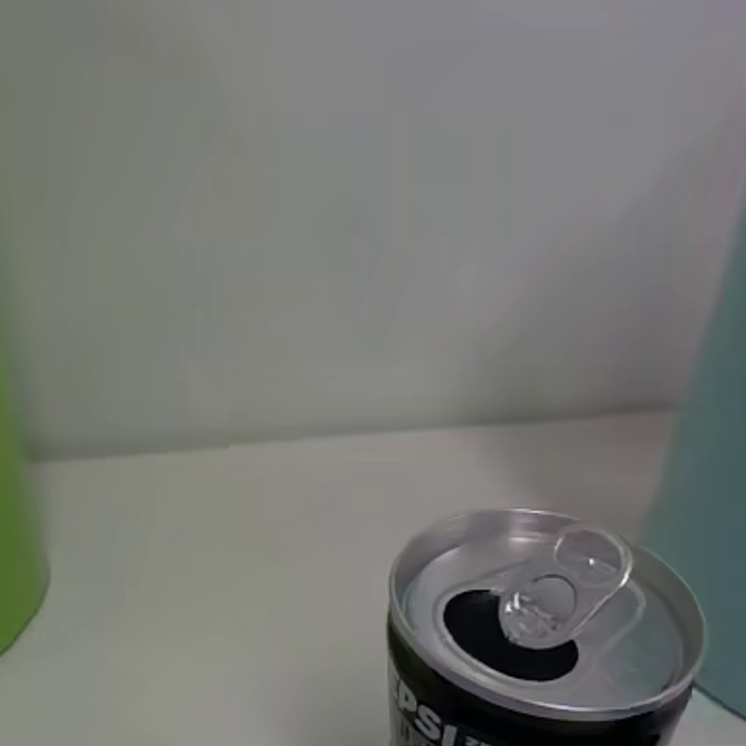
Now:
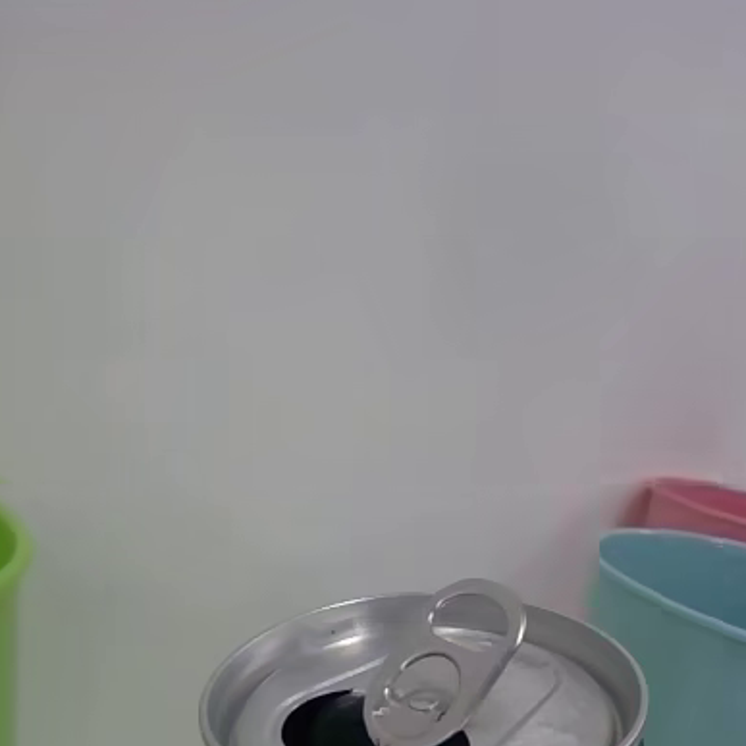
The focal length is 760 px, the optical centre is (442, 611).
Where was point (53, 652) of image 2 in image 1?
[92, 113]
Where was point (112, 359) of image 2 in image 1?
out of view
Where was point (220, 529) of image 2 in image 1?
out of view
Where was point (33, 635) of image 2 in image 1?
[62, 77]
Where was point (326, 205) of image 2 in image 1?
out of view
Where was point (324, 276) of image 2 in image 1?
out of view
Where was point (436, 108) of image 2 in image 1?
out of view
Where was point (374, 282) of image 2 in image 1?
out of view
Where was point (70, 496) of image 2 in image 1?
out of view
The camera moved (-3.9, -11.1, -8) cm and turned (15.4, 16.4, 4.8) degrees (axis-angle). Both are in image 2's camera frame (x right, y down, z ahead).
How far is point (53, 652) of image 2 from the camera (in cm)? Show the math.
In image 1: (92, 113)
Lens distortion: small
With the camera's turn undone = (92, 113) rotated by (-15.4, -16.4, -4.8) degrees = (-184, 343)
Disparity in y = 343 − 652 = -309 px
Pixels from centre = 343 − 611 = -268 px
Depth = (focal length × move down − pixels from centre × move ahead) / disparity = (760 × (-11.1) − (-268) × (-8)) / (-309) = (-8436 − 2144) / (-309) = -10580 / (-309) = 34.2 cm
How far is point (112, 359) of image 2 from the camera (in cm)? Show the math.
In image 1: out of view, so can't triangulate
Depth by eye ≈ 30.5 cm
